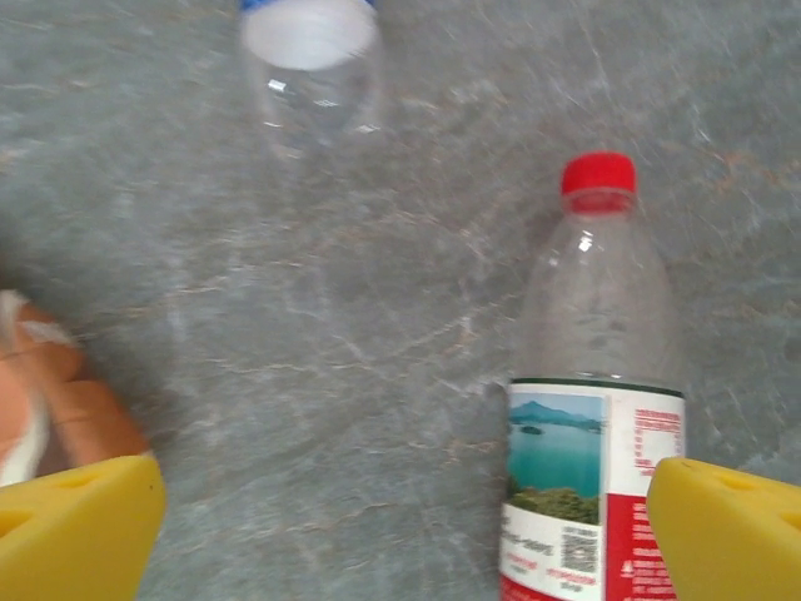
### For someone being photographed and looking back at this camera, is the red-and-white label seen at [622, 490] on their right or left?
Left.

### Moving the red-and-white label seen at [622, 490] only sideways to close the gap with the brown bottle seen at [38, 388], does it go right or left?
Left.

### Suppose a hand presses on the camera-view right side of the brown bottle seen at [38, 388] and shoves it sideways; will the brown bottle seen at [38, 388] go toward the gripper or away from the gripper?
Away from the gripper.

